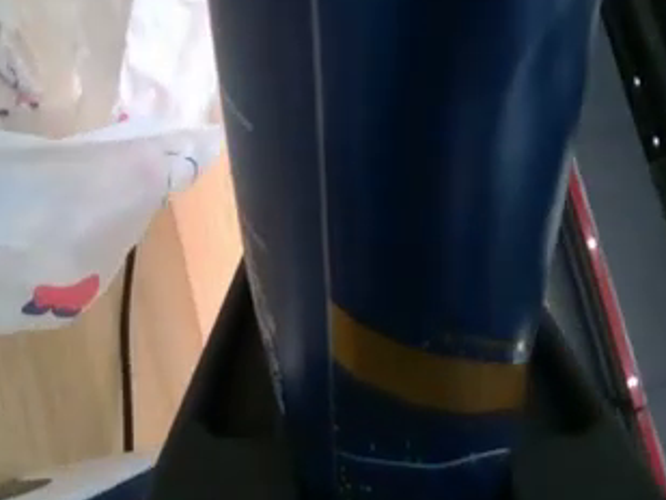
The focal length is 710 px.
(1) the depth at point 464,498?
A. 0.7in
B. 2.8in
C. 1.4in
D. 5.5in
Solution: B
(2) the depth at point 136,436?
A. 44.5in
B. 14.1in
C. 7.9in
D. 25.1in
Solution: B
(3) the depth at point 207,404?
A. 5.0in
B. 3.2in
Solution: B
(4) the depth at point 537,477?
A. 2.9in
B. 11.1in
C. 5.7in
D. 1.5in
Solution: A
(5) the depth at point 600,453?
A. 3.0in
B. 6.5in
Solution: A
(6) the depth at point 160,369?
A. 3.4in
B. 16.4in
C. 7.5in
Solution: B
